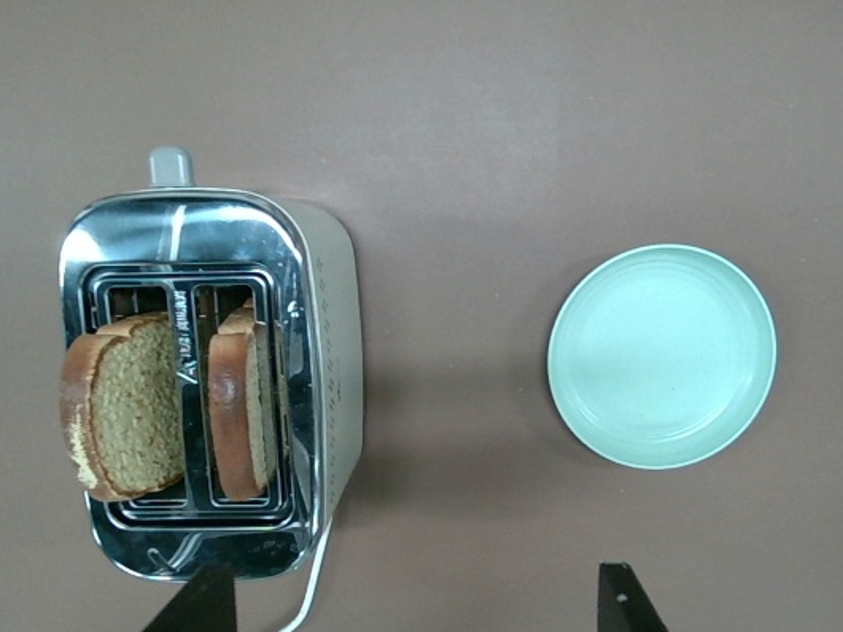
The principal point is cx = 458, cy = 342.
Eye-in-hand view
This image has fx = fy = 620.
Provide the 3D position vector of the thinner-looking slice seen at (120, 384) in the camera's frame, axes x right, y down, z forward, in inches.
(-7.6, 0.9, 13.7)
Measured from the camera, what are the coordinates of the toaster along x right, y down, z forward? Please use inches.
(-6.1, -2.1, 14.1)
